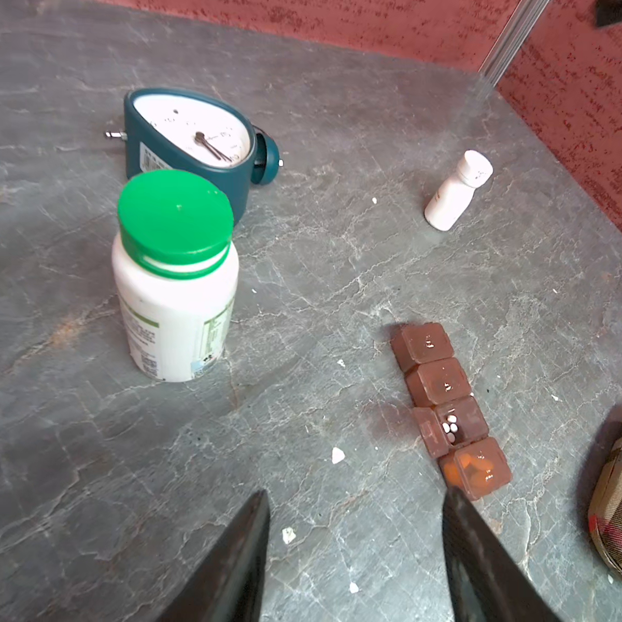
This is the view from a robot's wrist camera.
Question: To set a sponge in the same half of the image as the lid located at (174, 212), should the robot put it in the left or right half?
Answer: left

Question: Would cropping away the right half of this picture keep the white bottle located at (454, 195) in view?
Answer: no

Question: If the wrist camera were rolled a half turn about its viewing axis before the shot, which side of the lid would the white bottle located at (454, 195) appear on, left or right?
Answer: left

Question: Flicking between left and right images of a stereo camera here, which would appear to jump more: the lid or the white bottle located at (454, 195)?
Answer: the lid

